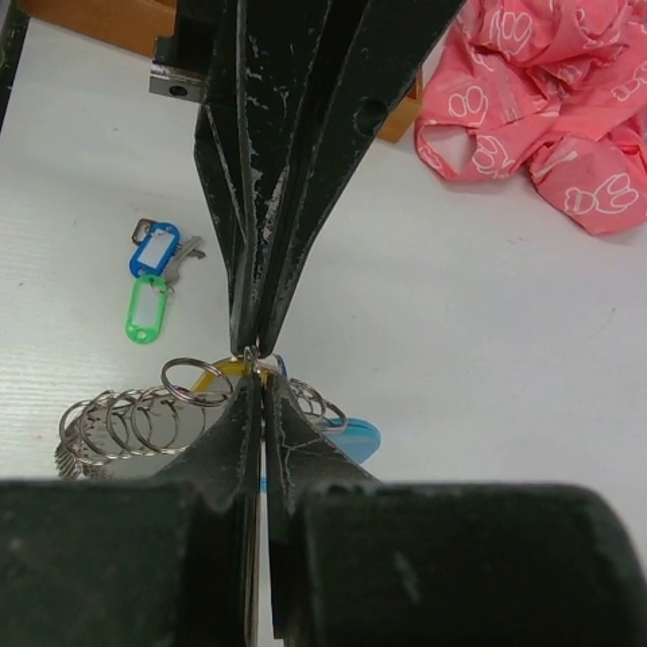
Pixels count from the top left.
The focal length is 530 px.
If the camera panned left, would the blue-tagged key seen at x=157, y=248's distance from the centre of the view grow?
No
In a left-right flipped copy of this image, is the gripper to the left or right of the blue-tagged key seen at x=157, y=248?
Left
